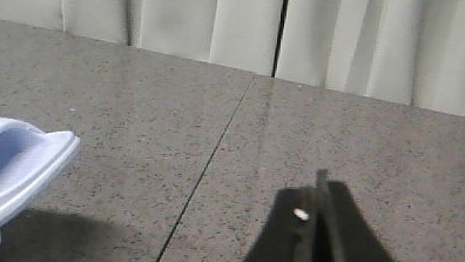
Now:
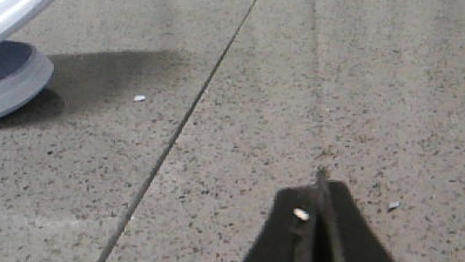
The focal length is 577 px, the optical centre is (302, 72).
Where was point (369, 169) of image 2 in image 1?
out of view
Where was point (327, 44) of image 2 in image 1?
hidden
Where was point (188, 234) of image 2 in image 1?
out of view
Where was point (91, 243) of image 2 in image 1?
out of view
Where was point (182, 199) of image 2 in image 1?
out of view
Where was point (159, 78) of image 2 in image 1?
out of view
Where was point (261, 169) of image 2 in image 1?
out of view
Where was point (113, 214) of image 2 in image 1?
out of view
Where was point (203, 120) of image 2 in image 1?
out of view
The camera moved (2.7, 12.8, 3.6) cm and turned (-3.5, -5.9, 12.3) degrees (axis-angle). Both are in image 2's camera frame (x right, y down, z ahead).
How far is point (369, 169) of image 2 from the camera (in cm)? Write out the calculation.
In image 1: out of view, so can't triangulate
Depth ≈ 27.9 cm
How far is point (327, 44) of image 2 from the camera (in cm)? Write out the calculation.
In image 1: hidden, so can't triangulate
Depth ≈ 42.3 cm
